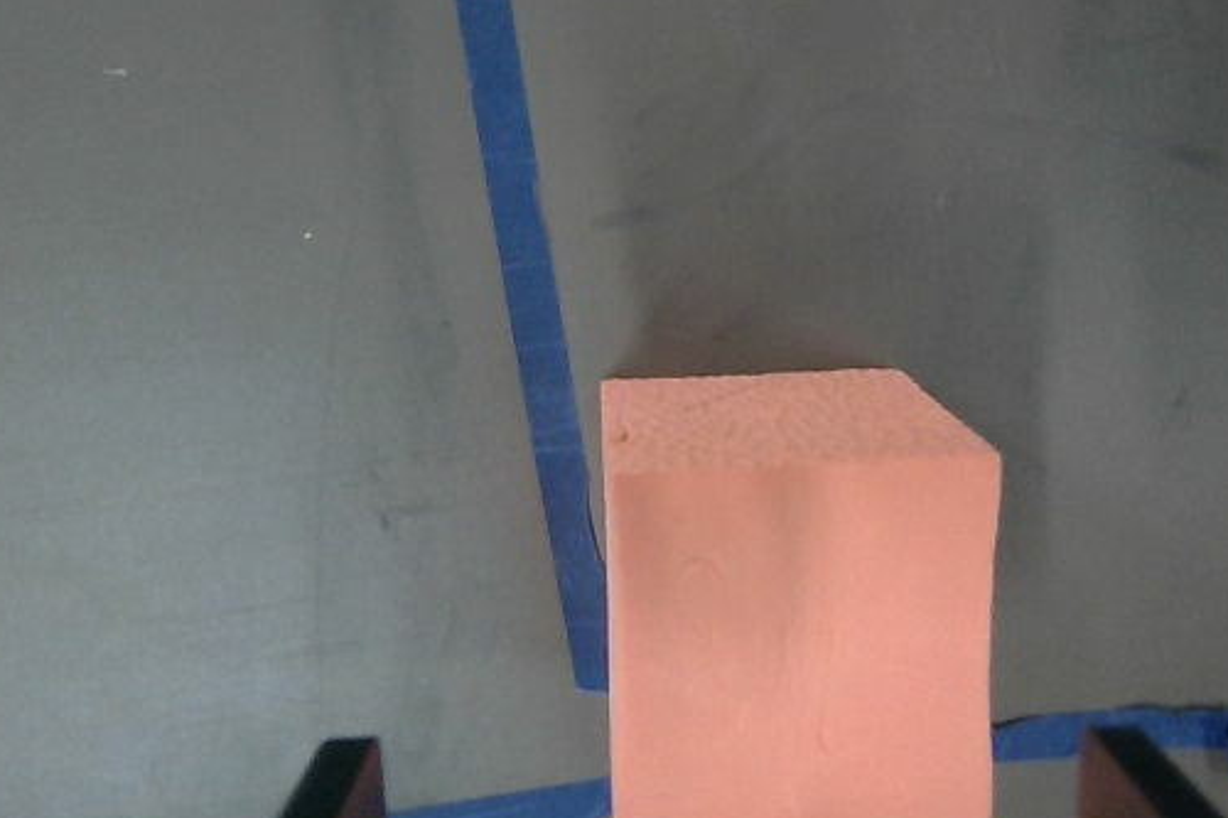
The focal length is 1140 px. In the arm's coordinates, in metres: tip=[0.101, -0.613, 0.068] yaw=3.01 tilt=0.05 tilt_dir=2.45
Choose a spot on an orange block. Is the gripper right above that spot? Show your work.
Orange block: pixel (801, 612)
Spot straight below the gripper: (713, 715)
Gap right in the image ≈ 0.013 m
Gap up in the image ≈ 0.016 m
Image right, in the arm's axes = (cos(yaw), sin(yaw)) = (cos(3.01), sin(3.01)) = (-0.991, 0.131)
Image up, in the arm's axes = (-sin(yaw), cos(yaw)) = (-0.131, -0.991)
Move = gap right * image right + gap up * image up = 0.013 * (-0.991, 0.131) + 0.016 * (-0.131, -0.991) = (-0.015, -0.014) m
Target = tip + move = (0.101, -0.613) + (-0.015, -0.014) = (0.086, -0.627) m
Distance to move = sqrt((-0.015)^2 + (-0.014)^2) = 0.021 m
Lined up (within 0.02 m)? 0.021 >= 0.02, so no
